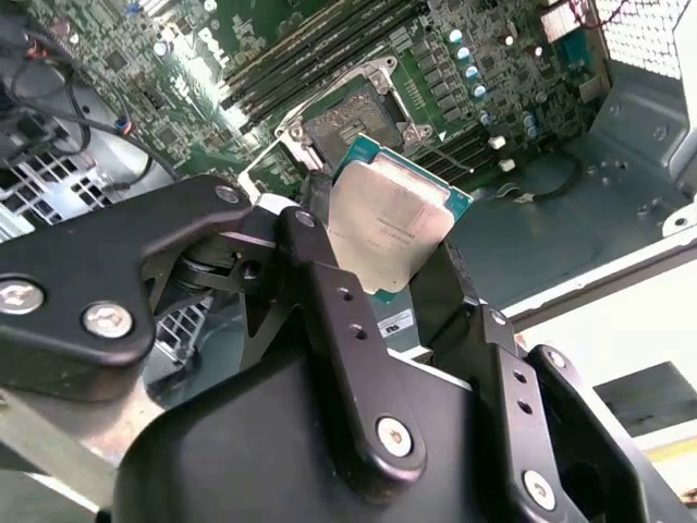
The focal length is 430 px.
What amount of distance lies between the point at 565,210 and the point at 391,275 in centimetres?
17.1

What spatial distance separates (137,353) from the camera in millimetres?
60

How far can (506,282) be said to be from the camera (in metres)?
0.252

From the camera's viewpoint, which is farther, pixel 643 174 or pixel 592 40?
pixel 592 40

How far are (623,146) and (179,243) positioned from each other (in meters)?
0.252

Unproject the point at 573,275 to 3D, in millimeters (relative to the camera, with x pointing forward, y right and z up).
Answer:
(222, 117, -8)

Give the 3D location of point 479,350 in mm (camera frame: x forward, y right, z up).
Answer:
(105, 32, -22)

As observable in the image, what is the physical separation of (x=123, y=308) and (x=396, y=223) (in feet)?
0.317

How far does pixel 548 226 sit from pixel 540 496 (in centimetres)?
23.3

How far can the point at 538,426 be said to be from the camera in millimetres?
81

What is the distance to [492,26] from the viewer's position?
28.5cm

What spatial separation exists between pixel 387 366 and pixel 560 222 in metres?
0.233

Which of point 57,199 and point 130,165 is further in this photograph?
point 130,165

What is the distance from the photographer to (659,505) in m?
0.078

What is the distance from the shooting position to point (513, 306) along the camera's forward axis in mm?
224

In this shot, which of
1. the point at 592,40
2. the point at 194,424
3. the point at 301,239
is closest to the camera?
the point at 194,424

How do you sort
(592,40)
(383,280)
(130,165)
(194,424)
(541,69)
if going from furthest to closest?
(130,165), (541,69), (592,40), (383,280), (194,424)

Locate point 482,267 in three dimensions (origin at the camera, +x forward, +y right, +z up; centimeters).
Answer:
(27.8, 8.8, -0.5)

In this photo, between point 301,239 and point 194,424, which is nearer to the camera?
point 194,424

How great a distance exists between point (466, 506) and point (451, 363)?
2.04 inches

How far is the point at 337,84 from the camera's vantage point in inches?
12.00

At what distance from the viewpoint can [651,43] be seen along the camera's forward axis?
21.2cm

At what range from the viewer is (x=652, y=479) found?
84 mm
